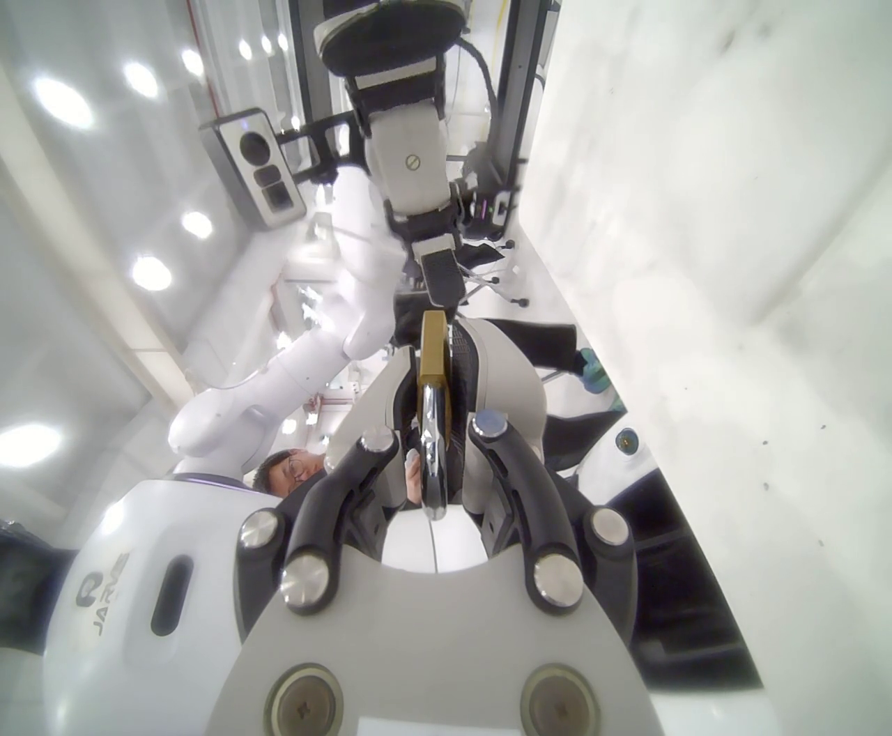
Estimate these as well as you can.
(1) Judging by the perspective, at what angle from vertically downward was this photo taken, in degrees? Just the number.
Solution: 84
